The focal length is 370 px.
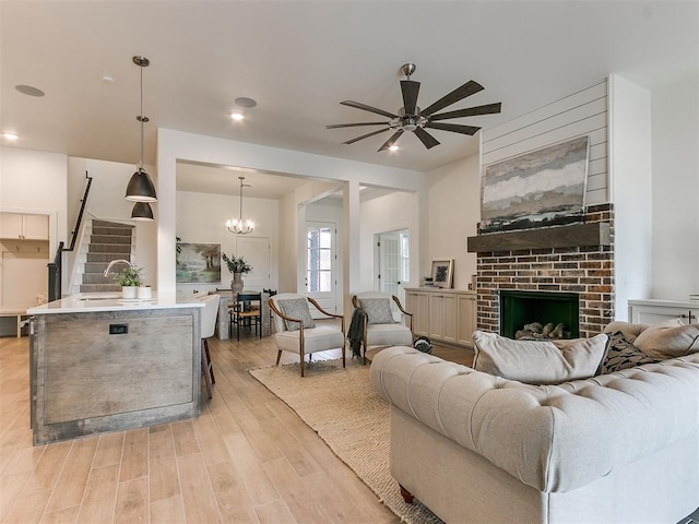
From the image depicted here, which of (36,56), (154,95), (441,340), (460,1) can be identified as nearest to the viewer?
(460,1)

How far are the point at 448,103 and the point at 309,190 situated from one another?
16.0ft

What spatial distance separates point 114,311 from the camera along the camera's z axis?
2801 millimetres

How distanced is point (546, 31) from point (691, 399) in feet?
8.83

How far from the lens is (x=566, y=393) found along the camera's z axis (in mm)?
1221

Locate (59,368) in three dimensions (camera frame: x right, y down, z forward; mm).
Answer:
(-2095, 769, 2646)

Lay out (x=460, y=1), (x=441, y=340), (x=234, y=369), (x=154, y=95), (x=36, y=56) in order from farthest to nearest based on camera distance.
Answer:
(x=441, y=340), (x=234, y=369), (x=154, y=95), (x=36, y=56), (x=460, y=1)

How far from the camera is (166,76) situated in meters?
3.37

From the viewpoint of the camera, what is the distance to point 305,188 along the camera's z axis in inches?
305

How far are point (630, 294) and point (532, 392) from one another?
310 centimetres

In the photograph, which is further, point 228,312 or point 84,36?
point 228,312

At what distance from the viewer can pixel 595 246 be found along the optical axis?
3.50 metres

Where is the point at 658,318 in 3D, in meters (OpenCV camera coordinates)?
(2.90, 0.53, 3.44)

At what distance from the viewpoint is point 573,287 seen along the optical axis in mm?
3711

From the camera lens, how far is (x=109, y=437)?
2.68 metres

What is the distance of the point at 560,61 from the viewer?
3201 mm

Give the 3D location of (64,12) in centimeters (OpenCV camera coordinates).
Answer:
(-199, -175, 256)

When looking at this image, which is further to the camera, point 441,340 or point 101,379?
point 441,340

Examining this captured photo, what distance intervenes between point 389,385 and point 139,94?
3787 millimetres

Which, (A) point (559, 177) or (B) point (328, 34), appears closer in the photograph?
(B) point (328, 34)

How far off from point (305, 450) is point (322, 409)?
2.20 feet

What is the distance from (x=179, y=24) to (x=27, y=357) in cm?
479

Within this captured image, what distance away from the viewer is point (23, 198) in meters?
5.70
